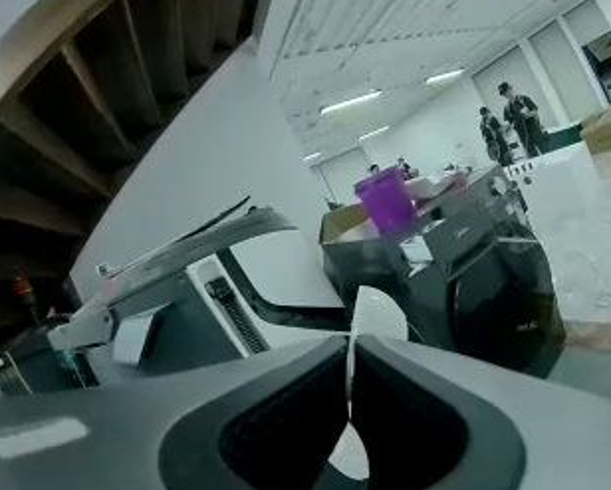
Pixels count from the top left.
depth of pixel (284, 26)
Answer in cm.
Approx. 196 centimeters
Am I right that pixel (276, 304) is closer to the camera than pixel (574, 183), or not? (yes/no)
Yes
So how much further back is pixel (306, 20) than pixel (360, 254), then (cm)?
Approx. 132 centimeters
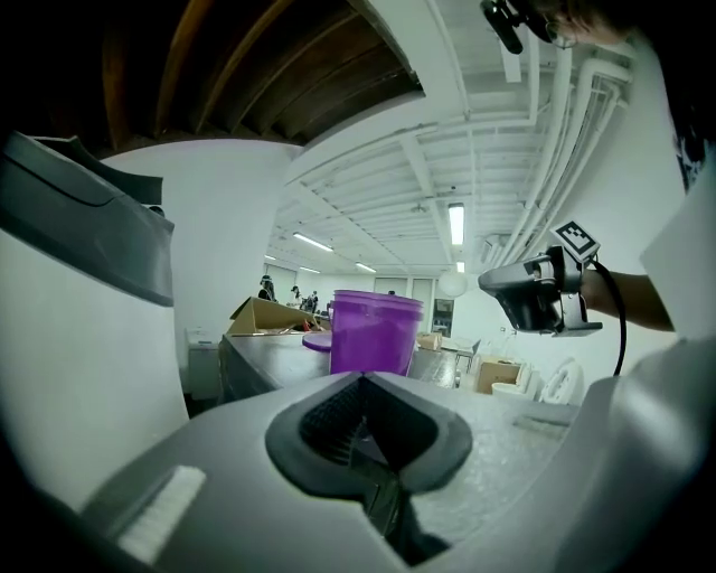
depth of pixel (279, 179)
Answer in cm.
Approx. 142 centimeters
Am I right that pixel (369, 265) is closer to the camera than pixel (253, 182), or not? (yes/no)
No
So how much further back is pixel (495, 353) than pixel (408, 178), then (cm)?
Approx. 129 centimeters
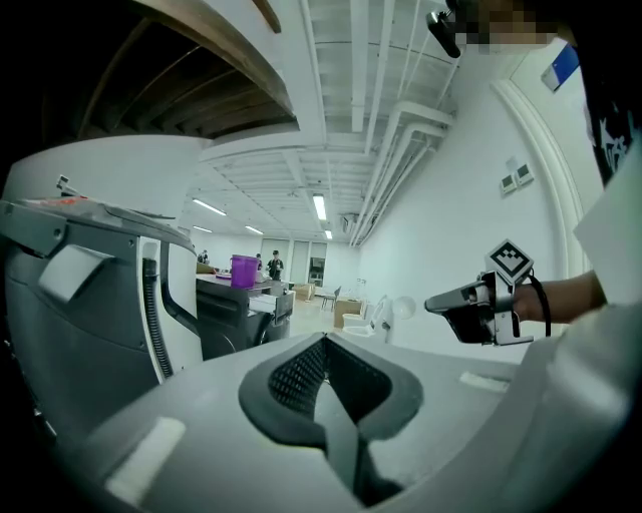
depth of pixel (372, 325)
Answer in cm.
Approx. 215 centimeters
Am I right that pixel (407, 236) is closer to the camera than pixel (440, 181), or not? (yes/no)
No
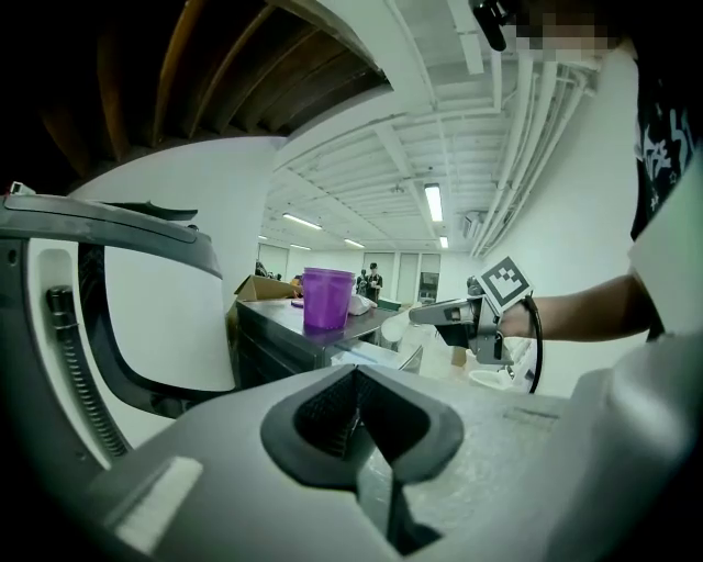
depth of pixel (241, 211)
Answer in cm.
Approx. 137 centimeters
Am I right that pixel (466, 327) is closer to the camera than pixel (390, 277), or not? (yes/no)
Yes
